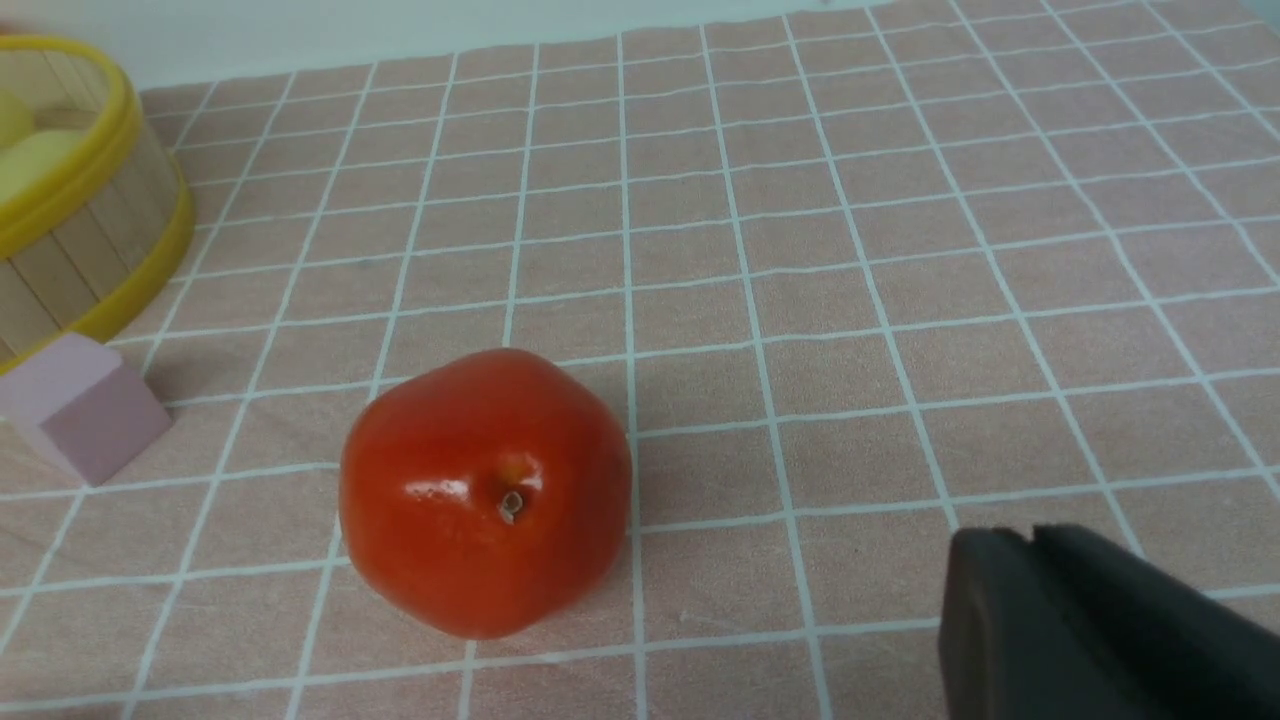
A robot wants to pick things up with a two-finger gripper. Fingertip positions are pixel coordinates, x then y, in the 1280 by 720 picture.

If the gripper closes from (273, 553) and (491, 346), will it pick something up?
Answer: No

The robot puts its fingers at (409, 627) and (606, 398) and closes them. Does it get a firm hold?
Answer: Yes

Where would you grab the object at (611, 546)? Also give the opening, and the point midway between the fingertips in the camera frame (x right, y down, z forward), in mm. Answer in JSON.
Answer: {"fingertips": [[324, 550], [640, 430]], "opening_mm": 90, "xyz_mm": [-47, 31, 248]}

